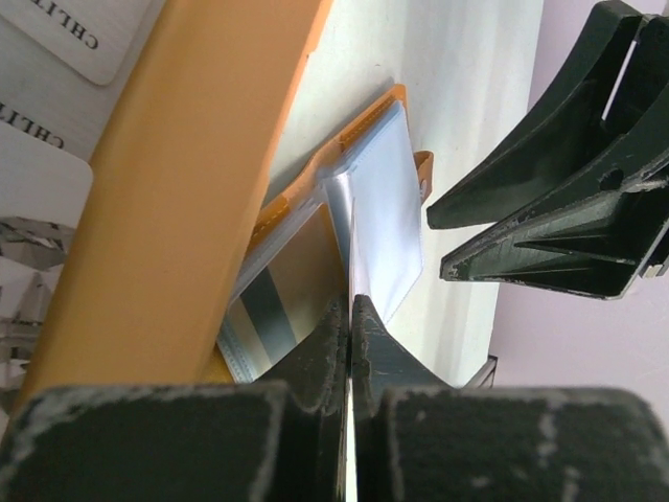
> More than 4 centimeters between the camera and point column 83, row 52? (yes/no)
Yes
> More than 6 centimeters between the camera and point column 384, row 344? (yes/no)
Yes
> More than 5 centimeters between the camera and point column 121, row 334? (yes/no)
Yes
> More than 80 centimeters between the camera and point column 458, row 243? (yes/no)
No
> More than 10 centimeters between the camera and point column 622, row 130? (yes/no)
Yes
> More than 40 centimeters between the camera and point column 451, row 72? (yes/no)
No
